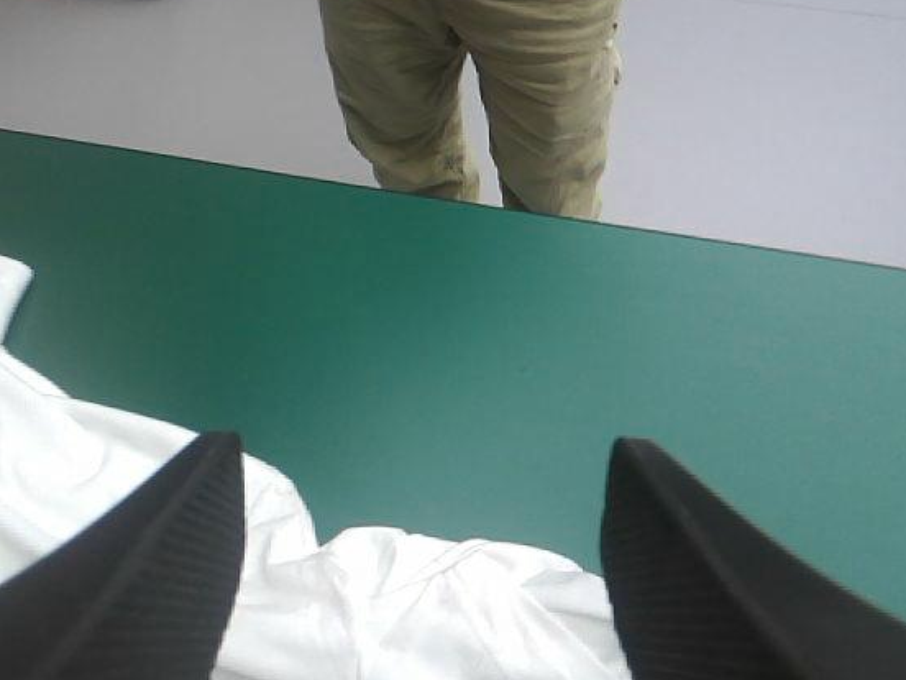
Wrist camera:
- fingertips → the T-shirt at 40,465: 41.0cm
